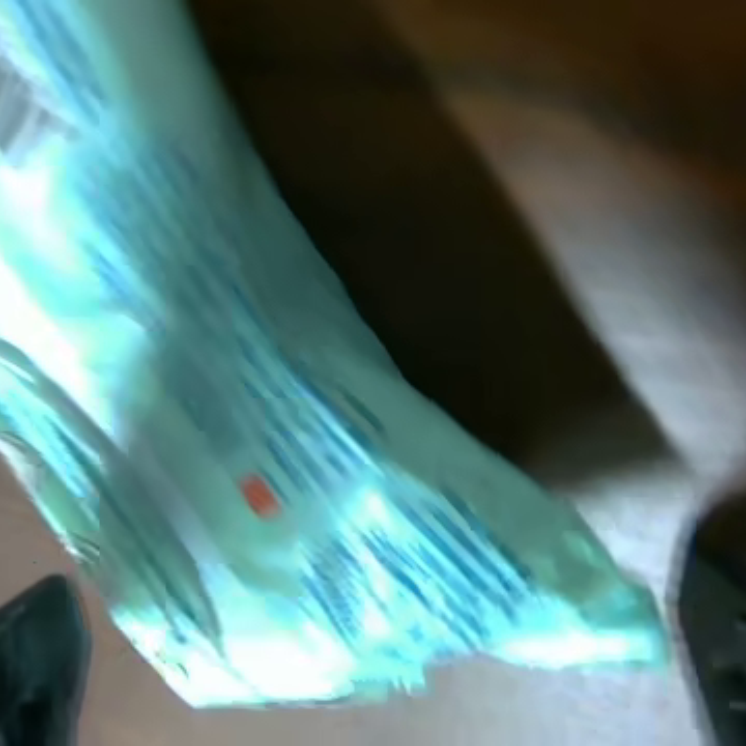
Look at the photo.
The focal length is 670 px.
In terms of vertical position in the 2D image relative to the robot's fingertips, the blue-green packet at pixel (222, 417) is further up.
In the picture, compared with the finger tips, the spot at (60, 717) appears lower.
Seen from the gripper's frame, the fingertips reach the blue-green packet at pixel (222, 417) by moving 1.6 centimetres to the left, 3.2 centimetres up and 0.1 centimetres back.
